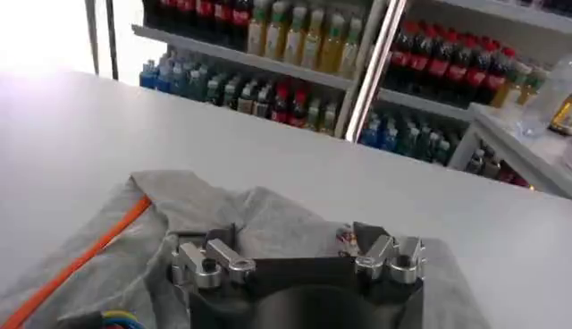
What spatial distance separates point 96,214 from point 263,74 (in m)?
1.247

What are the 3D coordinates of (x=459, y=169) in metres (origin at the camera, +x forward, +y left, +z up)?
(1.034, -0.600, 0.002)

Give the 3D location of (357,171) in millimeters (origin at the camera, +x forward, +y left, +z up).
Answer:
(380, -88, -2)

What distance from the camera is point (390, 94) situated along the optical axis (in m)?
1.129

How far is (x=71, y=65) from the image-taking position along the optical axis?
6.676 ft

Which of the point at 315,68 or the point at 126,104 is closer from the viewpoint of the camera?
the point at 126,104

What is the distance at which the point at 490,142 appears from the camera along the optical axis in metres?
0.848

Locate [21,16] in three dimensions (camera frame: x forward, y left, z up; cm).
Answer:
(192.8, 175.5, 100.4)

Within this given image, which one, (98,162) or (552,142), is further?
(552,142)

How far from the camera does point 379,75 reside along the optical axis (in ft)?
3.316

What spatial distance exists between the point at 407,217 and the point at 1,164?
38.7 centimetres

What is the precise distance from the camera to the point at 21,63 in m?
0.441

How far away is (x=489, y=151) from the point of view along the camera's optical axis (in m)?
1.188

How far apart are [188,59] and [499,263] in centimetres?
140.6

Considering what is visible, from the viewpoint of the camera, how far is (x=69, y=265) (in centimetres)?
19.0

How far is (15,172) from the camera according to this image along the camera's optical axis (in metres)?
0.250

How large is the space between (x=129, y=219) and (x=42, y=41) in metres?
2.511

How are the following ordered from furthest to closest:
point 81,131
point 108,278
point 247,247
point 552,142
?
1. point 552,142
2. point 81,131
3. point 247,247
4. point 108,278

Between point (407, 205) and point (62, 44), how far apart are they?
2494 mm

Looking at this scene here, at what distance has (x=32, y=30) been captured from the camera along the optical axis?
1.962 meters

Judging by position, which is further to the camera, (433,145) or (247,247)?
(433,145)

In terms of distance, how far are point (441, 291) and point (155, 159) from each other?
29.3 cm

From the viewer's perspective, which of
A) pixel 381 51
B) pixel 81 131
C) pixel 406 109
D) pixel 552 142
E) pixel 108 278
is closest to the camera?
pixel 108 278
